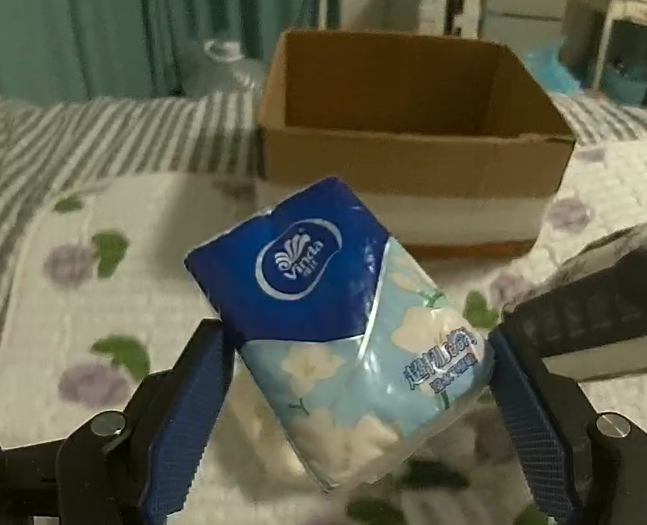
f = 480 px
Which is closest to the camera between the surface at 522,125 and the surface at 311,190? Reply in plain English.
When the surface at 522,125 and the surface at 311,190 are compared by distance to the camera, the closer is the surface at 311,190.

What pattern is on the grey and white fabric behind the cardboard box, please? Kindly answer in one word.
Stripes

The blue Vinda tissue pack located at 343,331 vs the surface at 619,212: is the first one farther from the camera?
no

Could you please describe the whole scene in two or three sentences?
A gripper with two black jaws and blue textured pads is around a blue Vinda packet, above bedding with purple flowers and green leaves. An open, empty-looking cardboard box sits behind the packet. Further back there are striped fabric, a teal curtain and some blurry household items.

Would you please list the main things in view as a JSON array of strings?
["gripper jaws", "packet", "cardboard box", "quilt", "striped fabric", "curtain", "clear plastic container", "light blue plastic bag"]

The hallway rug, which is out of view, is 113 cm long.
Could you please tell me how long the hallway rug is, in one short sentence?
The hallway rug is 113 cm long.

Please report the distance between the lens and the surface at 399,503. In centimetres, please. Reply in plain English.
The z-distance from the camera to the surface at 399,503 is 22.9 cm.

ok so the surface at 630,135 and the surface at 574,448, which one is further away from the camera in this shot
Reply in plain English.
Between the surface at 630,135 and the surface at 574,448, the one lying at greater depth is the surface at 630,135.

